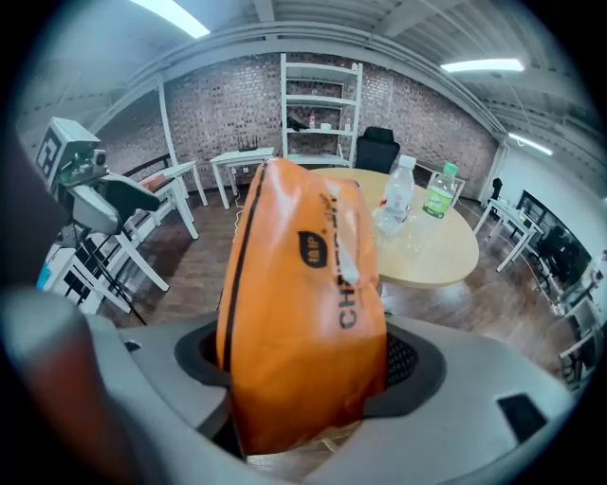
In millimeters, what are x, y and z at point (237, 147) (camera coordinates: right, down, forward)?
(-1200, -1654, 2171)

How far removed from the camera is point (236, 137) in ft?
6.769

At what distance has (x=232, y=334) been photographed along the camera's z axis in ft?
0.182

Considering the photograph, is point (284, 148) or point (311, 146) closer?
point (284, 148)

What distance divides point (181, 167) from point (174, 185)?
783mm

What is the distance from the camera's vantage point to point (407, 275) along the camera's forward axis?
0.285 metres

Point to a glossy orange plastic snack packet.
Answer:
[304,313]

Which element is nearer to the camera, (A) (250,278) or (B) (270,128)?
(A) (250,278)

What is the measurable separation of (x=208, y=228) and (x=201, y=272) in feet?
2.405

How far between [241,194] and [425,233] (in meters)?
2.652

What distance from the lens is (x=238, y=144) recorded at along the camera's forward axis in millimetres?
2131

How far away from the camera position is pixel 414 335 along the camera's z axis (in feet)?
0.186

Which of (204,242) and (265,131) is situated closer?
(204,242)

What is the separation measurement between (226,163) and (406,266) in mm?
2144

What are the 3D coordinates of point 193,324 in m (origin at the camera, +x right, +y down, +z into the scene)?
(-0.062, 0.048, 0.061)

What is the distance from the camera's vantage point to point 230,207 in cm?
204.6

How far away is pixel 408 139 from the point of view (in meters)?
2.163

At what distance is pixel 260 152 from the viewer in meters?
1.731
